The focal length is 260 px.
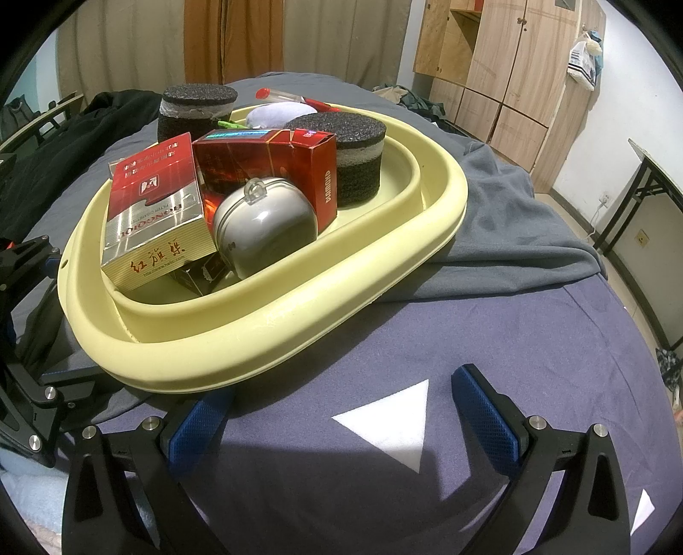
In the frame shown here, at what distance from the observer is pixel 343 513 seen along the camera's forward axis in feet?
0.276

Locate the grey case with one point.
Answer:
(265,226)

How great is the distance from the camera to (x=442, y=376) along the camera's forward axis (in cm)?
12.6

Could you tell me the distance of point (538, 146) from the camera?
1.112m

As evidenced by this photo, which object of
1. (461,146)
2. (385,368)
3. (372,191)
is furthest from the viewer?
(461,146)

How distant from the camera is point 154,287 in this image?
4.83 inches

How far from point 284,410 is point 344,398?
29 millimetres

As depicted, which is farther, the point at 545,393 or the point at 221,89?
the point at 221,89

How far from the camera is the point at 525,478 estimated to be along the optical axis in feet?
0.144

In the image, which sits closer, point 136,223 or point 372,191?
point 136,223

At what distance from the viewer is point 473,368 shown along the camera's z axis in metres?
0.110

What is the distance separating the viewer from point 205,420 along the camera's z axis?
83mm

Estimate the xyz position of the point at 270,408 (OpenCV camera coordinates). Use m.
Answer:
(-0.032, 0.053, 0.112)

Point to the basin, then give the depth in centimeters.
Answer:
[298, 308], 8.7 centimeters

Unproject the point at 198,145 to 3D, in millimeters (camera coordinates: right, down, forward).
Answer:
(-93, -98, 136)

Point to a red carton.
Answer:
(273,167)

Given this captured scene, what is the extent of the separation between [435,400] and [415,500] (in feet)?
0.169

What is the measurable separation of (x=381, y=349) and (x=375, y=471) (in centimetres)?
6.3

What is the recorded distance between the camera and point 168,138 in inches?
6.30

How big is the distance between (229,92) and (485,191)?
0.258 metres

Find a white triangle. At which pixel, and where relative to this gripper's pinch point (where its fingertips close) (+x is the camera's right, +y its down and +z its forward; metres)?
(393,422), offset (0.024, 0.024, -0.018)
